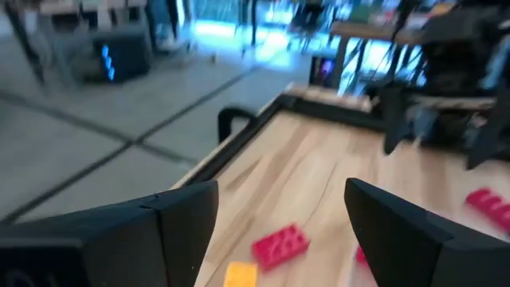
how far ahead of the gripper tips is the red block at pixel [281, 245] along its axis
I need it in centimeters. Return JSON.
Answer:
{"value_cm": 15.2}
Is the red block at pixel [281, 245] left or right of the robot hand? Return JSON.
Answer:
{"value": "right"}
